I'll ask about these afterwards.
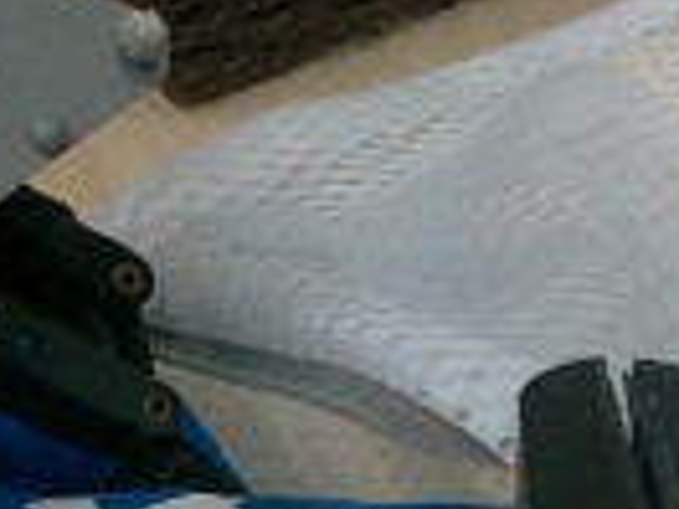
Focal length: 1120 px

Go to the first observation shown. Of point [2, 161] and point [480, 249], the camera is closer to point [2, 161].
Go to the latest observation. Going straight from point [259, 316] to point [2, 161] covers 4.6 in.
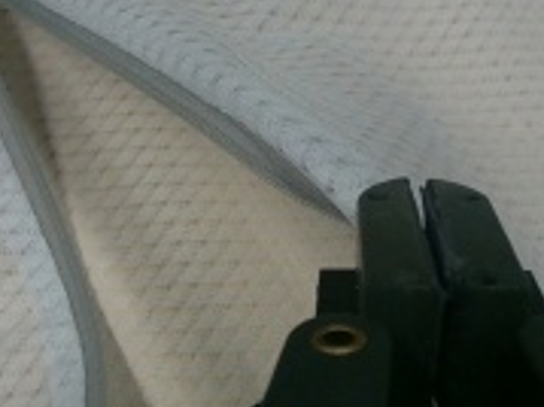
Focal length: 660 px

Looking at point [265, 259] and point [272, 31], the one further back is point [272, 31].
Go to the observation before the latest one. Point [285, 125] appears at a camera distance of 12.2 in.
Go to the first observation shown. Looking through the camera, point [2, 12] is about 5.5 in away.
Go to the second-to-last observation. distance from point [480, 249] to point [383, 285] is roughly 1.2 in
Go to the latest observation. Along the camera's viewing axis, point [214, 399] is 6.8 in out.
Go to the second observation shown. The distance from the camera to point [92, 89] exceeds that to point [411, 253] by 5.2 in.
